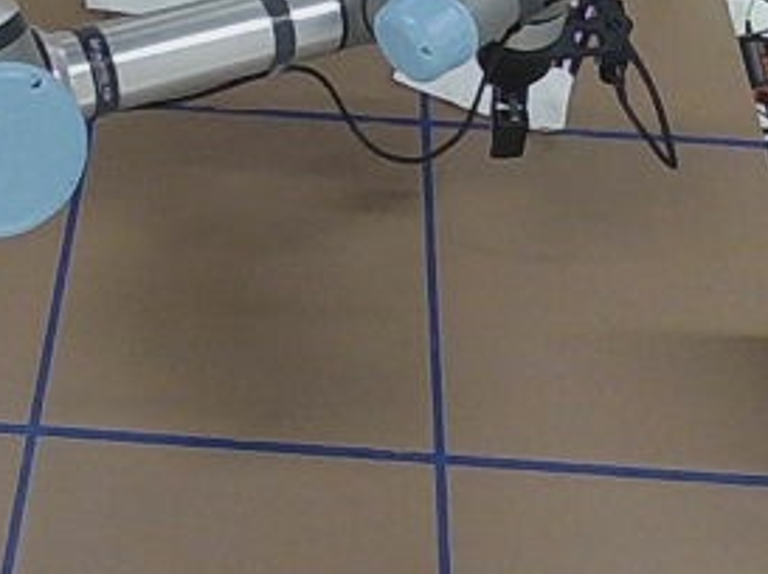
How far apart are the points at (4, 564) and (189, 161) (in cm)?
47.0
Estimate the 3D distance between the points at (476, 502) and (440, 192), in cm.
34.6
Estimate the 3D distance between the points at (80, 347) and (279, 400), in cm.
21.3
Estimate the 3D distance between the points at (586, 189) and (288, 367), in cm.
40.8
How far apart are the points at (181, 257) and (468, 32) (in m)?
0.448
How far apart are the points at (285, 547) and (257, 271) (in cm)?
28.6
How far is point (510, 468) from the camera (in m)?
1.004
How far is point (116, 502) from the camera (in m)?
0.982
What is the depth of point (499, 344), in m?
1.078
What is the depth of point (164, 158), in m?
1.206
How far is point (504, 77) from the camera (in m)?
0.985
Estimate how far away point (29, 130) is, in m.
0.651
